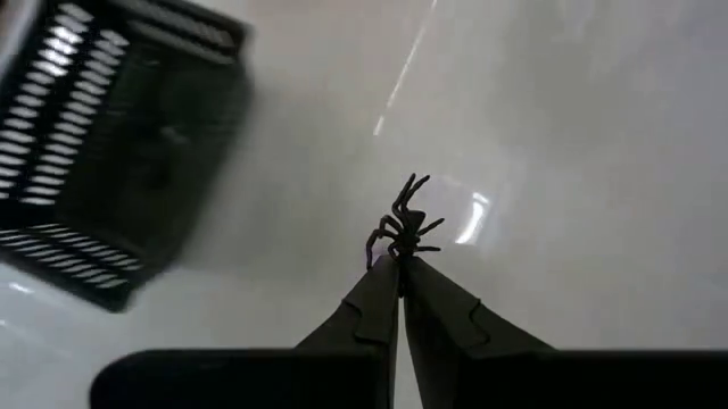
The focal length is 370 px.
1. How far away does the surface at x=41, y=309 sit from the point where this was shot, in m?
I'd say 0.233 meters.
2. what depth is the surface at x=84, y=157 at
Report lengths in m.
Roughly 0.231 meters.
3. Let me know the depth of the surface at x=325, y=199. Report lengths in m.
Somewhere near 0.228 meters.
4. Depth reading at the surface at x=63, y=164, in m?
0.224 meters from the camera.
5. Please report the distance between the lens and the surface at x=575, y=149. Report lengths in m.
Somewhere near 0.221 meters.
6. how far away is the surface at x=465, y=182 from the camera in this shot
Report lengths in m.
Estimated at 0.224 meters.
